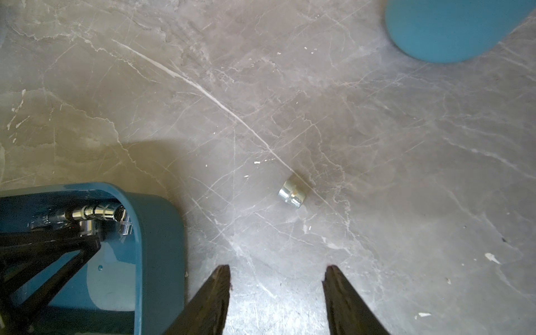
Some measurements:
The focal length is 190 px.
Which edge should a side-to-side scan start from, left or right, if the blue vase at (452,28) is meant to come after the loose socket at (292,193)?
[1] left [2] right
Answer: [1]
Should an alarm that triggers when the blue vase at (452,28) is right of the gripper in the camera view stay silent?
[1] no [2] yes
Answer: [1]
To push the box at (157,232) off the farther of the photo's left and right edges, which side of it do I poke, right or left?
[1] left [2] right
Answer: [1]
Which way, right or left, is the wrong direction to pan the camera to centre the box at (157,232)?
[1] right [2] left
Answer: [1]
